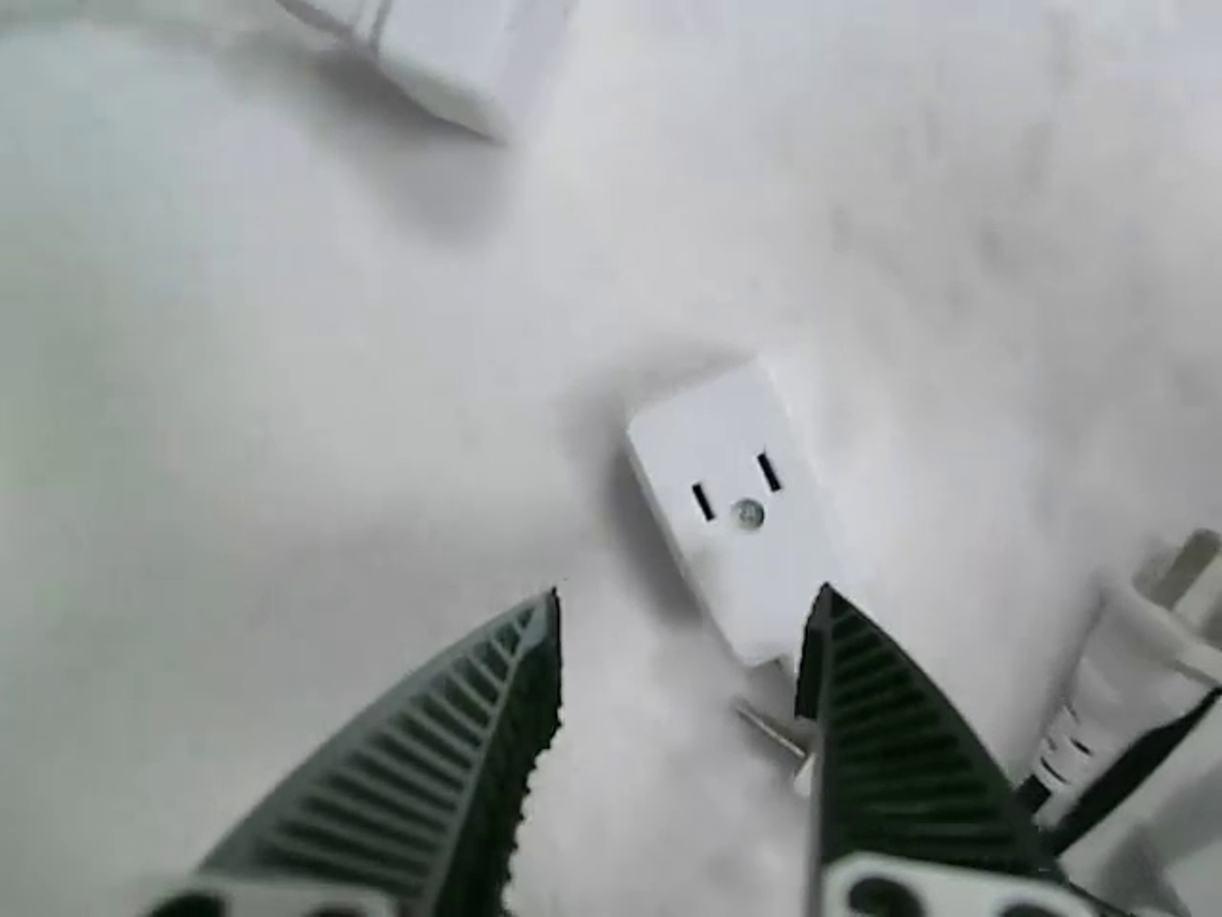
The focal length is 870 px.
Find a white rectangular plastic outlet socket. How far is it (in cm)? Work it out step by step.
Pixel: (728, 478)
Opposite edges: (677, 557), (818, 495)
Apparent span = √((818 − 677)² + (557 − 495)²) = 154 px
True span ≈ 2.6 cm
Distance = focal length × true span / apparent span = 870 × 2.6 / 154 = 14.7 cm
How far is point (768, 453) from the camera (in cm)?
14.4
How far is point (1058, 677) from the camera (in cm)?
15.0
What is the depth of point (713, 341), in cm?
14.0
